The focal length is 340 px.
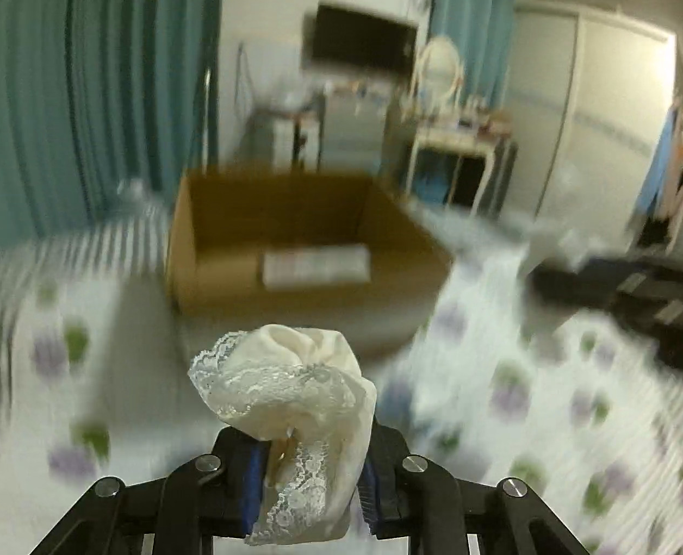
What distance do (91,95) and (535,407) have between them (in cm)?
229.9

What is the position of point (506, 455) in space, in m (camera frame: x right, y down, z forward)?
(0.157, 0.156, 0.249)

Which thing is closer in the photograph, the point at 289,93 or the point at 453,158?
the point at 289,93

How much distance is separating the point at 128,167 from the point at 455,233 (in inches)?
78.77

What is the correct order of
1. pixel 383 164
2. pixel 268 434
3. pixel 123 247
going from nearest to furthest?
pixel 268 434
pixel 123 247
pixel 383 164

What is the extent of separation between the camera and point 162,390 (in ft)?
0.797

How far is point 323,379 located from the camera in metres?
0.093

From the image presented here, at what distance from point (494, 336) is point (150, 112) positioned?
2.103 m

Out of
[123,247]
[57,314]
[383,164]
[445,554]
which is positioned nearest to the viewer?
[445,554]

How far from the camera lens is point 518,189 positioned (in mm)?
2406

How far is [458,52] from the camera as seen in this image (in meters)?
2.018

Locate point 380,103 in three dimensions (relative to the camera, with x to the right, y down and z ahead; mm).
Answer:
(251, -1031, 1782)

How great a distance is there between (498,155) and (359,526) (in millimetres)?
2653

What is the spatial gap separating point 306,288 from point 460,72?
104.43 inches

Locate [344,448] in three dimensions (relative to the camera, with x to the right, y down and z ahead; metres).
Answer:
(0.002, 0.048, 0.087)

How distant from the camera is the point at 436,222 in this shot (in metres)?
0.577

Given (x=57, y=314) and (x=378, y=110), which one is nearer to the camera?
(x=57, y=314)

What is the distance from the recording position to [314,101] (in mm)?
1671

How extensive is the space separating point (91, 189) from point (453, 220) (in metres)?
2.067

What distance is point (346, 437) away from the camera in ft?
0.287

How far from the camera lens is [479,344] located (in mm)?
351

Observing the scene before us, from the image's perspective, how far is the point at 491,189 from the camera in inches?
95.69

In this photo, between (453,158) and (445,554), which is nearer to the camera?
(445,554)
